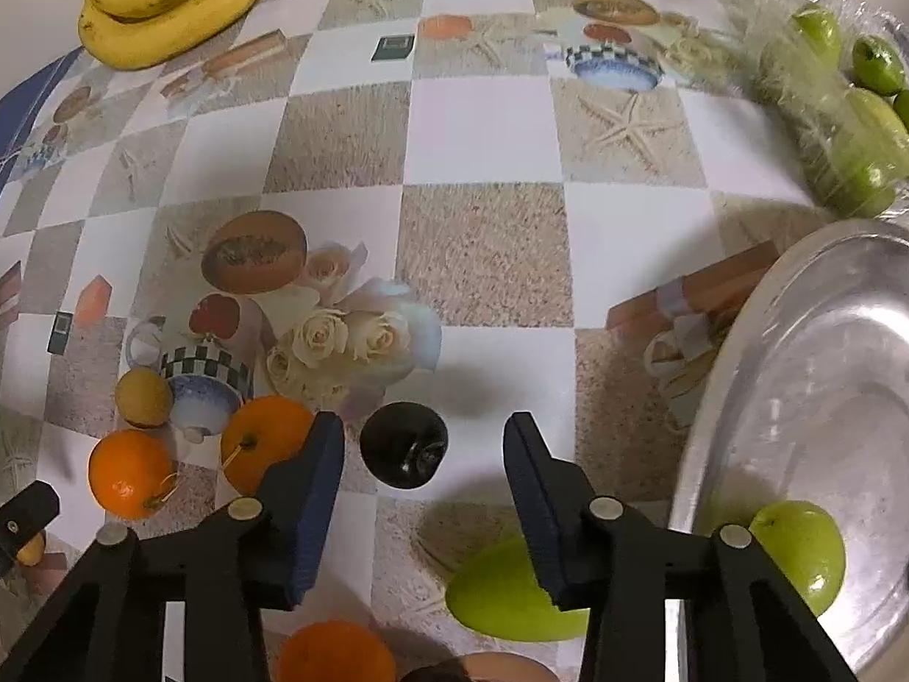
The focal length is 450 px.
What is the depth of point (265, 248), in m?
0.187
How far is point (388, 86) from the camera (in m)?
0.207
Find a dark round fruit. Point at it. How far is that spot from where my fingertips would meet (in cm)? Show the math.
Where the fingertips would meet: at (423, 433), depth ~ 12.9 cm
Dark round fruit: at (403, 438), depth ~ 13.3 cm
Ahead = object depth - fingertip depth = 13.3 - 12.9 = 0.4 cm
Right of the fingertips ~ -0.6 cm
Down from the fingertips ~ 0.3 cm
Total distance = sqrt(ahead**2 + right**2 + down**2) = sqrt(0.4**2 + (-0.6)**2 + 0.3**2) = 0.8 cm
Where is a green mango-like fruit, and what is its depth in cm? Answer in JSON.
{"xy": [496, 598], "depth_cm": 10.5}
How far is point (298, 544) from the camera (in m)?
0.072
